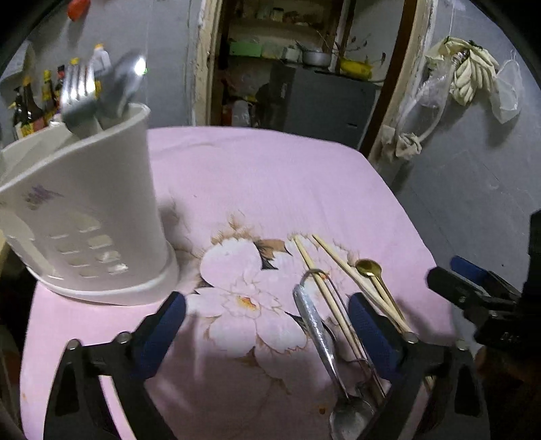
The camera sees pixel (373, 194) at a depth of 28.9 centimetres.
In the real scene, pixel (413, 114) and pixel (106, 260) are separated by 90.8 centimetres, point to point.
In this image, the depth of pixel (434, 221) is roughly 57.9 centimetres.
